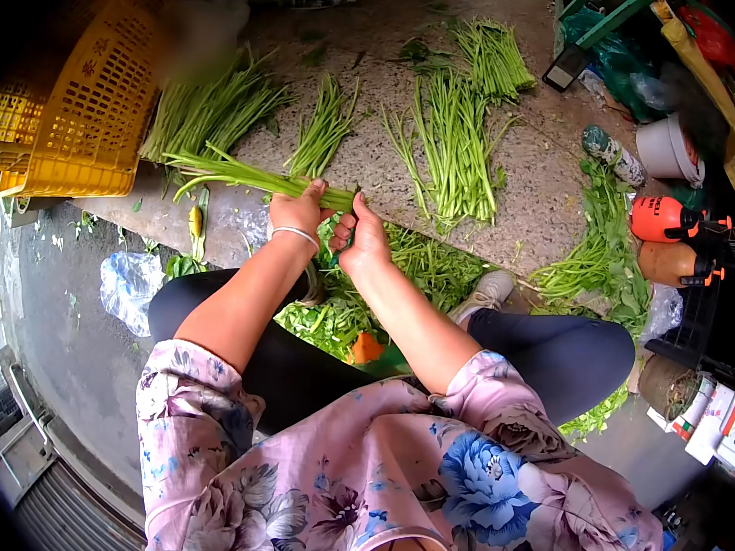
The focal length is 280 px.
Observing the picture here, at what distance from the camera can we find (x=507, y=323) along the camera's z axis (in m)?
0.510

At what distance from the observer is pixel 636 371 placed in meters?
0.761

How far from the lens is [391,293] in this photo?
1.086 ft

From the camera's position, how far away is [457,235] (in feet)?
1.847

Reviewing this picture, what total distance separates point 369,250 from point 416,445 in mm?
228

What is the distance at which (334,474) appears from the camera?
0.622ft

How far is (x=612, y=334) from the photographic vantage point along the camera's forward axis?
326mm

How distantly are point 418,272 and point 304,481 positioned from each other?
47.3cm

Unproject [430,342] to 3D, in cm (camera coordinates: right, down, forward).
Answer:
(7.1, 7.5, 30.6)

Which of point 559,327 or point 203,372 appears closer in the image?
point 203,372

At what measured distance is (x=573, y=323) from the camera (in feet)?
1.237

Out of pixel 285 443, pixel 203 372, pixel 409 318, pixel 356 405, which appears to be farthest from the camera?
pixel 409 318

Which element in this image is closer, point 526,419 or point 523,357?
point 526,419

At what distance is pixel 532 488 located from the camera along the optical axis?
117mm

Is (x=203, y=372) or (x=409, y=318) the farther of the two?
(x=409, y=318)

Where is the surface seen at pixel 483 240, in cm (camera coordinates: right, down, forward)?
(24.6, -7.7, 56.6)

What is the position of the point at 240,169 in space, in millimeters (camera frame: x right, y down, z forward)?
(-157, -130, 306)

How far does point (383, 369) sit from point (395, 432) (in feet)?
0.963

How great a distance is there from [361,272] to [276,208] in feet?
0.429

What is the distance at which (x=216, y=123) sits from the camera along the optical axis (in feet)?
1.489

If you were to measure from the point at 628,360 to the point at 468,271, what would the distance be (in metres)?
0.440

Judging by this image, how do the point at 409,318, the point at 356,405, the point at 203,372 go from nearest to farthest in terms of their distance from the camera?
the point at 203,372 → the point at 356,405 → the point at 409,318

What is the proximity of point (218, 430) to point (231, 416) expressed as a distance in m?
0.032
